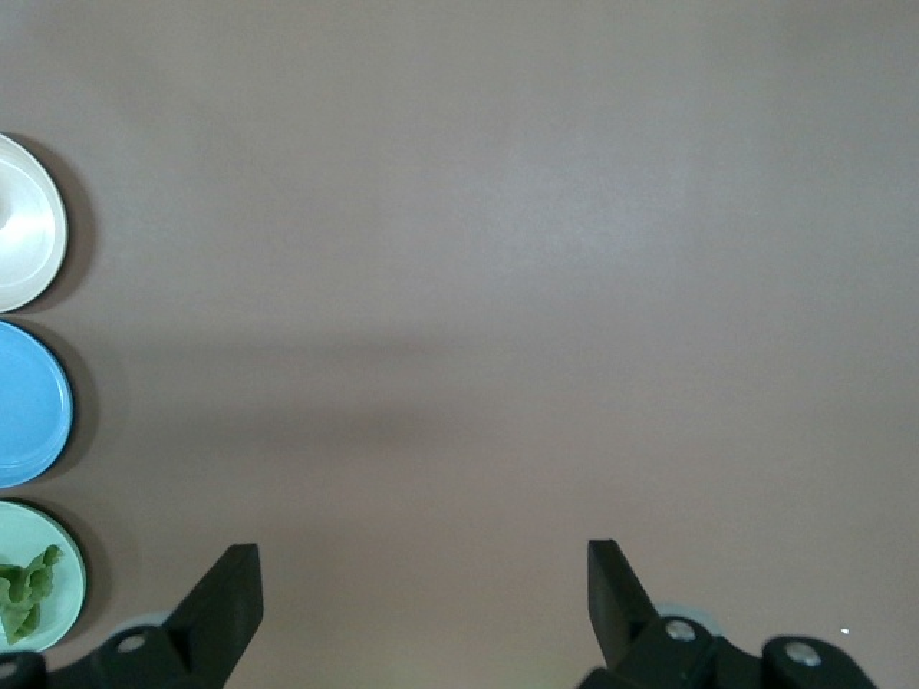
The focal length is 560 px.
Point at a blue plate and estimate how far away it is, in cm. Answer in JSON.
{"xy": [36, 401], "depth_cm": 62.8}
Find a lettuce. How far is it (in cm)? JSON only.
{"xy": [26, 587], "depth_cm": 64.0}
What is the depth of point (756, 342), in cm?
62.1
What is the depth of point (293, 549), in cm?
66.1
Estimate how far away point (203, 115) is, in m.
0.595
